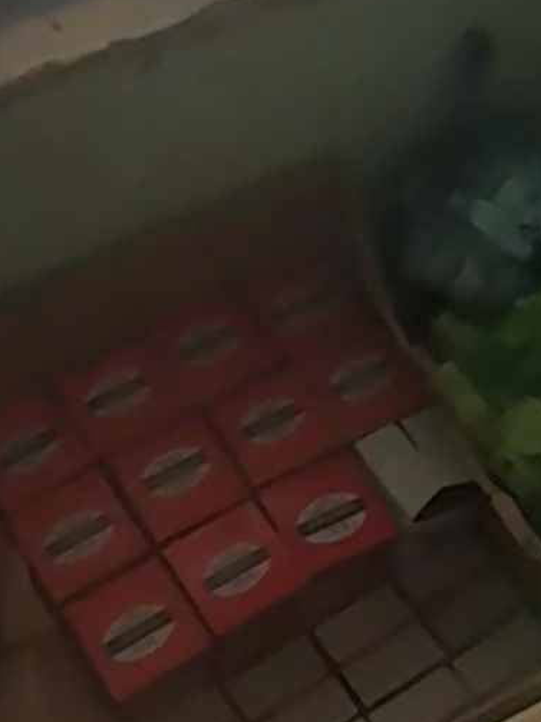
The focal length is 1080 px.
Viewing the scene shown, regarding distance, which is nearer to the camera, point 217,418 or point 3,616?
point 3,616

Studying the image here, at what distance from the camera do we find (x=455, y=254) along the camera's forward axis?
124.4 cm

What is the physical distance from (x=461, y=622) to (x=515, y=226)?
456 millimetres

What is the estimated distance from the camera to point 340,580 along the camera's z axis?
1285mm

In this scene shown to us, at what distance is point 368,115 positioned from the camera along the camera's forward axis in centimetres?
117.7

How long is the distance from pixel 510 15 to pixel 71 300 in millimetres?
525

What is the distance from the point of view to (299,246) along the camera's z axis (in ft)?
4.094

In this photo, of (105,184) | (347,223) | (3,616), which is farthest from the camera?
(347,223)

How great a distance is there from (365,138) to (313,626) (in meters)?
0.557

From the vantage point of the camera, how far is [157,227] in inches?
46.87

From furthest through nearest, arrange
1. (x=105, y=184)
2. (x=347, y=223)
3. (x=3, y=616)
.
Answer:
1. (x=347, y=223)
2. (x=105, y=184)
3. (x=3, y=616)

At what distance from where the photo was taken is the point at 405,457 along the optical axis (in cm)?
122.7

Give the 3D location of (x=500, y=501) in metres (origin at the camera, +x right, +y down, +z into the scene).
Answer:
(0.222, 0.137, 1.044)

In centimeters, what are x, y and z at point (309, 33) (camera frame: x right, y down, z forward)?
(3.6, -30.6, 109.5)

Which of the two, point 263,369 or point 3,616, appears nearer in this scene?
point 3,616

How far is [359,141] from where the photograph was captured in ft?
3.904

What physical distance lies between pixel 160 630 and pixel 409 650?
32.7 centimetres

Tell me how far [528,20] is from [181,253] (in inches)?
16.43

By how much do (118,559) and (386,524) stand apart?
0.978 ft

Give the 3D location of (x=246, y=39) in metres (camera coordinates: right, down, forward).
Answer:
(-0.024, -0.297, 1.078)

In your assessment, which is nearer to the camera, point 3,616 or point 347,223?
point 3,616

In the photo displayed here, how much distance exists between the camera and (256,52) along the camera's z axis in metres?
1.092

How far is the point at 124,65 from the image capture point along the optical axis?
1035mm
